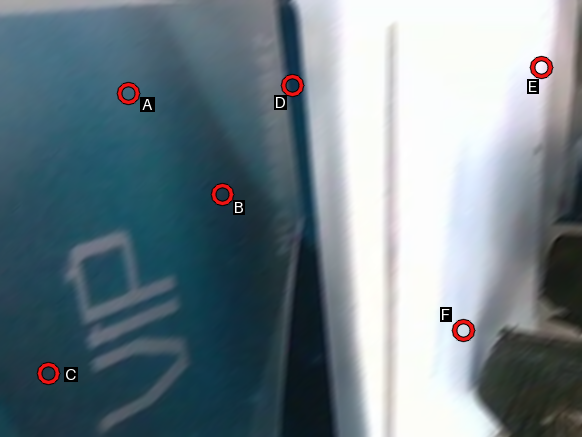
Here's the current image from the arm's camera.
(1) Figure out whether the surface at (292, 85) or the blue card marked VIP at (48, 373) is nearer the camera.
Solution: blue card marked VIP at (48, 373)
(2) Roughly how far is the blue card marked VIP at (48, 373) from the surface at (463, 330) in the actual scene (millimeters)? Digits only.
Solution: 86
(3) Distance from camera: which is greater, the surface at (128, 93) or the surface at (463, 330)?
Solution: surface at (463, 330)
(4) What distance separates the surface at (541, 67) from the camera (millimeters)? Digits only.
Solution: 145
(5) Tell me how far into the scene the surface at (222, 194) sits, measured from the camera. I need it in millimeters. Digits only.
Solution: 89
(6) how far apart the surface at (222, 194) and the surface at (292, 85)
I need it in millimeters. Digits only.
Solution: 18
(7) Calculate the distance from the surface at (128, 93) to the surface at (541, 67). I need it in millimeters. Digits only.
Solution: 95
